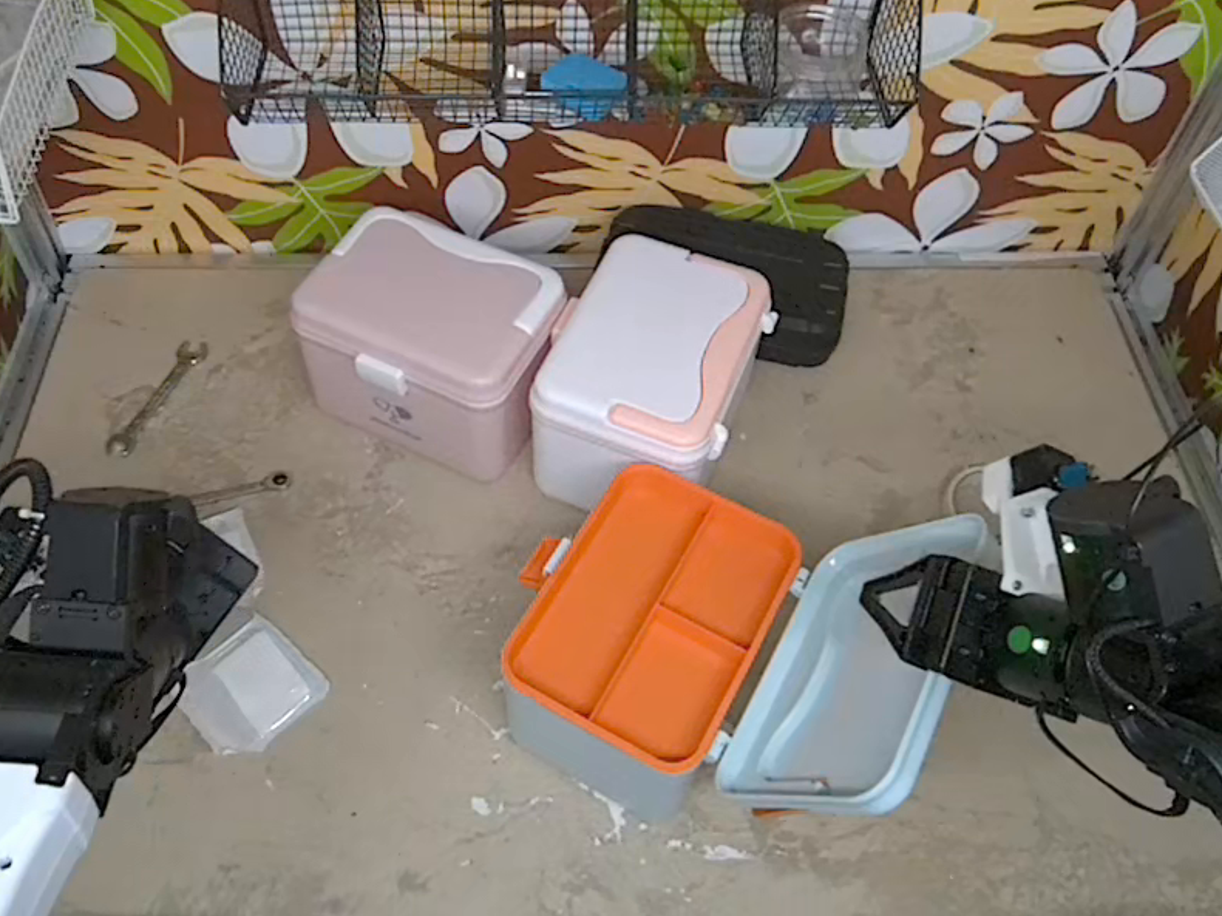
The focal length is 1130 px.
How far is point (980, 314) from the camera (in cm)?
119.9
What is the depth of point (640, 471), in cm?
92.9
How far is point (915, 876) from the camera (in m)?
0.838
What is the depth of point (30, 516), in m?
0.586
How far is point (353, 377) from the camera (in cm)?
97.8
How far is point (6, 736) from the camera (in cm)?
51.4
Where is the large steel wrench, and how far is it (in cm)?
(119, 444), 108.5 cm
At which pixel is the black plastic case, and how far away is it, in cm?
(805, 274), 115.2 cm
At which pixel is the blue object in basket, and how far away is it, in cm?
(589, 87), 96.0 cm
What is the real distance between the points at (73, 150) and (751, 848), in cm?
91.4
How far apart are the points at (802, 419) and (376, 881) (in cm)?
56.8
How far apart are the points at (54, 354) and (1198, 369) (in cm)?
117.6
